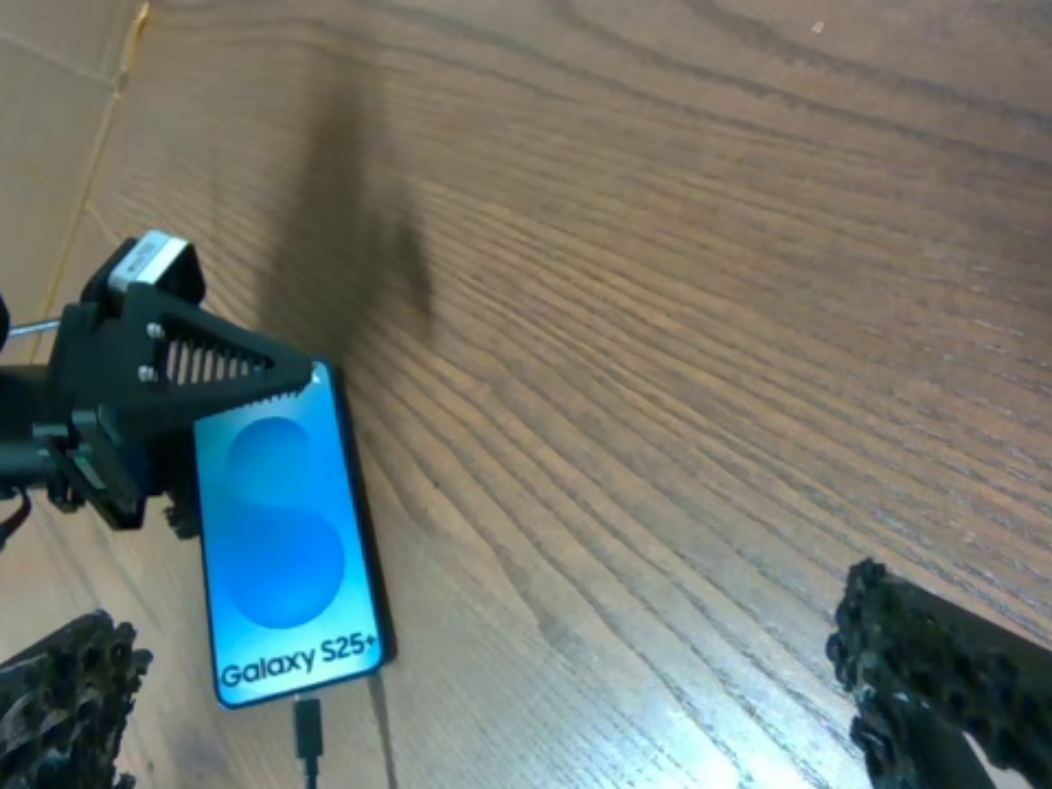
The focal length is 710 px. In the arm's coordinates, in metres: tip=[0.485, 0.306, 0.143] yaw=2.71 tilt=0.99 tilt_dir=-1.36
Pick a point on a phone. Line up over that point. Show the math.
Phone: at (294, 584)
Spot straight below the gripper: (810, 633)
Offset right in the image ~ -0.205 m
Offset up in the image ~ 0.017 m
Image right, in the arm's axes = (cos(yaw), sin(yaw)) = (cos(2.71), sin(2.71)) = (-0.908, 0.418)
Image up, in the arm's axes = (-sin(yaw), cos(yaw)) = (-0.418, -0.908)
Move = offset right * image right + offset up * image up = -0.205 * (-0.908, 0.418) + 0.017 * (-0.418, -0.908) = (0.179, -0.101) m
New position = tip + move = (0.485, 0.306) + (0.179, -0.101) = (0.664, 0.205) m
Length of the move = sqrt(0.179**2 + (-0.101)**2) = 0.206 m
Lined up already (within 0.02 m)? 0.206 >= 0.02, so no
